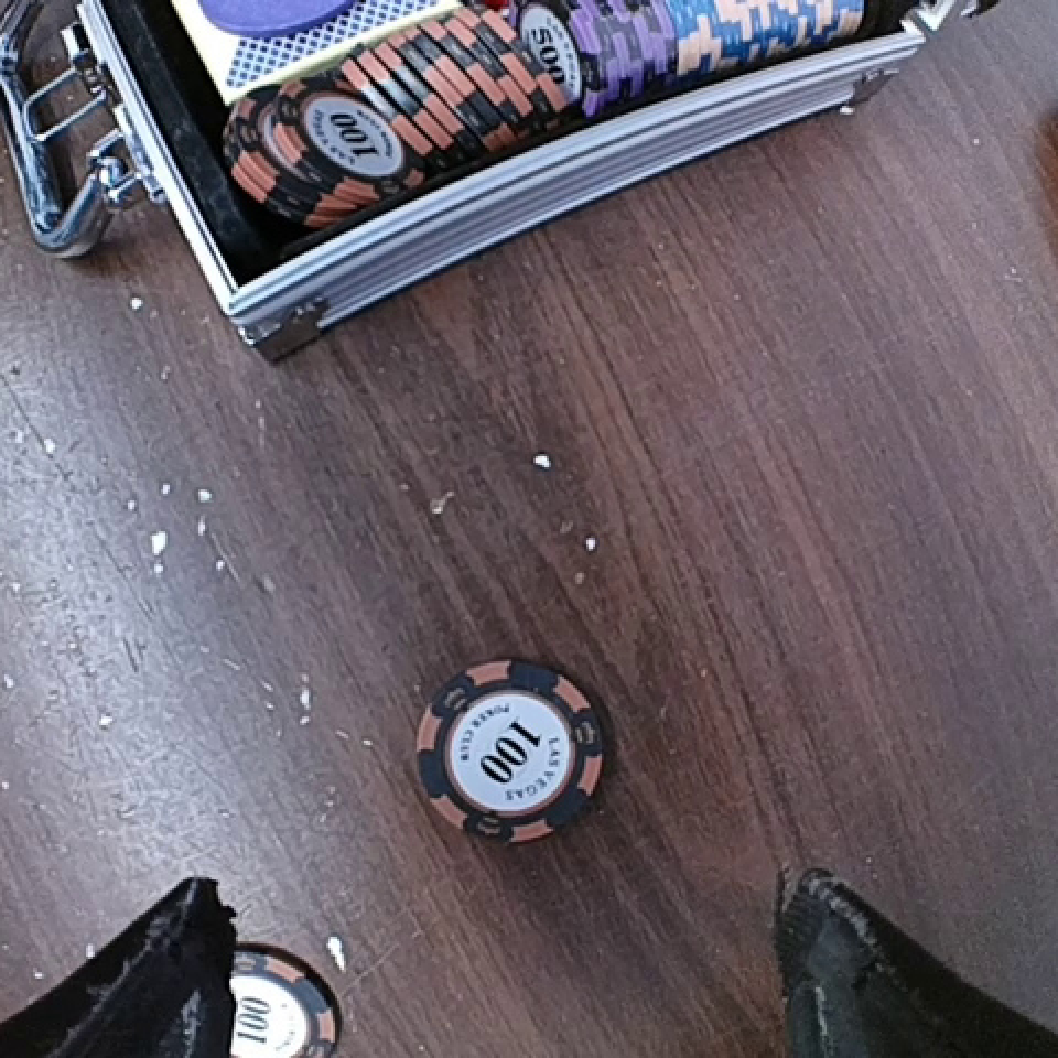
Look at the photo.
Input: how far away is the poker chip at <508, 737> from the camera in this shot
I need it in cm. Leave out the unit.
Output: 15.5
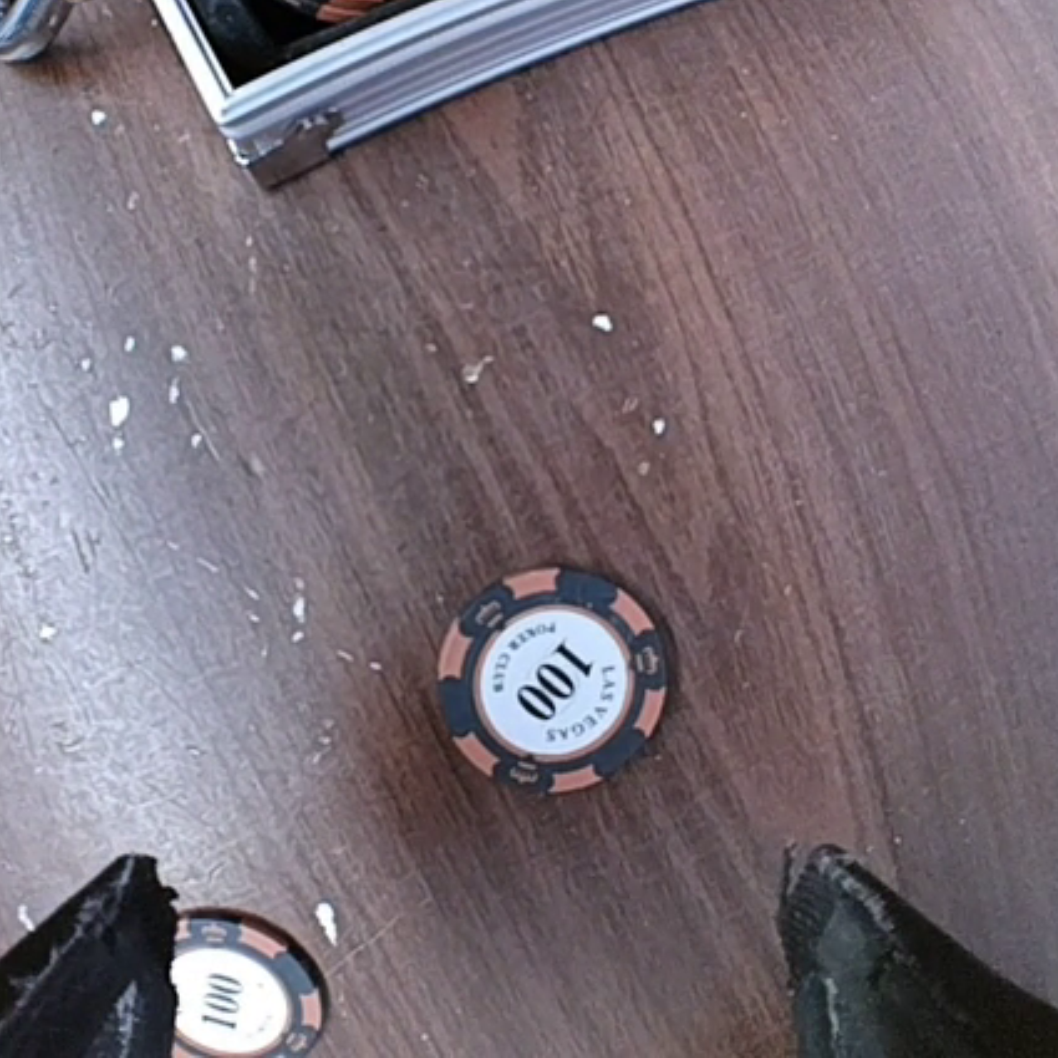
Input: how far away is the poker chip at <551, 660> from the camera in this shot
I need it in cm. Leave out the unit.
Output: 14.2
